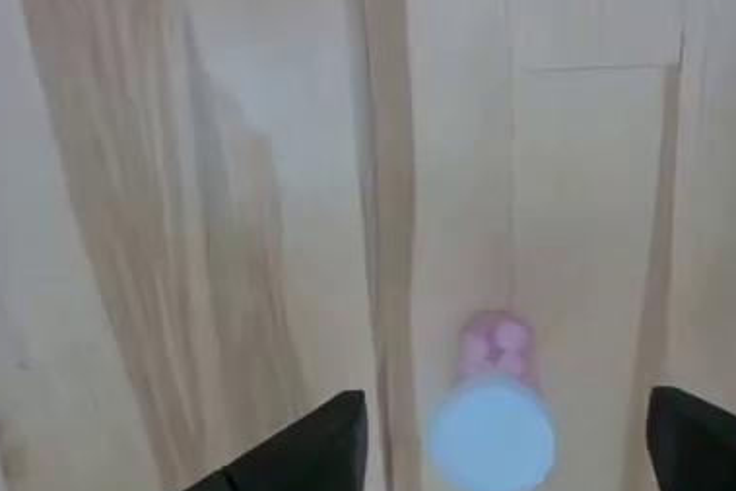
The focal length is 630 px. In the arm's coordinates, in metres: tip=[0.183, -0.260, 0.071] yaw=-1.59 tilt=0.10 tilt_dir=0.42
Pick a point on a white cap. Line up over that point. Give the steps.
White cap: at (490, 429)
Spot straight below the gripper: (504, 382)
Gap right in the picture ≈ -0.002 m
Gap up in the picture ≈ -0.010 m
Picture right, in the arm's axes = (cos(yaw), sin(yaw)) = (cos(-1.59), sin(-1.59)) = (-0.019, -1.000)
Picture up, in the arm's axes = (-sin(yaw), cos(yaw)) = (1.000, -0.019)
Move = gap right · picture right + gap up · picture up = -0.002 · (-0.019, -1.000) + (-0.010) · (1.000, -0.019) = (-0.010, 0.002) m
Goal = tip + move = (0.183, -0.260) + (-0.010, 0.002) = (0.173, -0.258) m
Length of the move = √((-0.010)² + 0.002²) = 0.010 m
Lined up before moving (within 0.02 m)? 0.010 < 0.02, so yes
